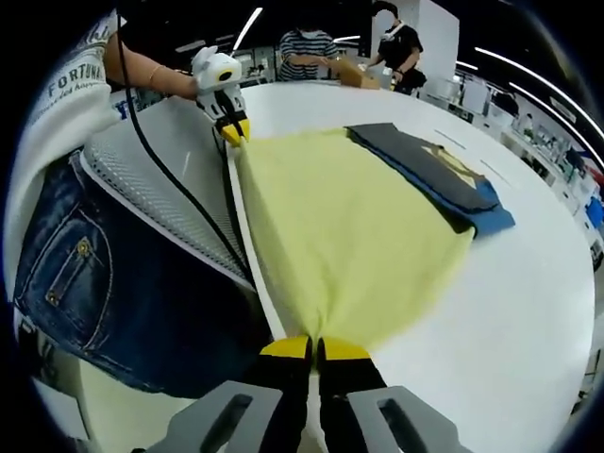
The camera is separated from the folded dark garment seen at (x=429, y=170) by 24.5 cm.
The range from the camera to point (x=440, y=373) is 9.9 cm.
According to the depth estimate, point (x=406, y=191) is 21.8 cm from the camera.
